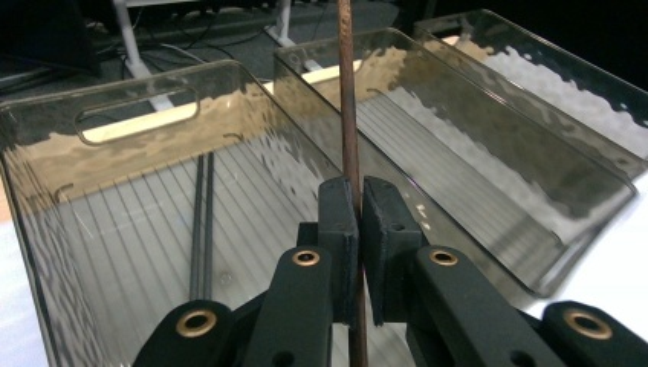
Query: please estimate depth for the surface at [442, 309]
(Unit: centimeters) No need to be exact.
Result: It's about 6 cm away.
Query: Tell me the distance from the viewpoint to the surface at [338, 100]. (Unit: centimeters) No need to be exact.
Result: It's 37 cm away.
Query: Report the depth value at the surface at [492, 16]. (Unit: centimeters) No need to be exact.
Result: Roughly 45 cm.
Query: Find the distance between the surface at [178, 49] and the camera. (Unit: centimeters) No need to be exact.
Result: About 151 cm from the camera.
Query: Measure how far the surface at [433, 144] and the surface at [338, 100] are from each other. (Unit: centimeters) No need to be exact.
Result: About 11 cm.
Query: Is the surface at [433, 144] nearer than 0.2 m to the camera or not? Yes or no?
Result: no
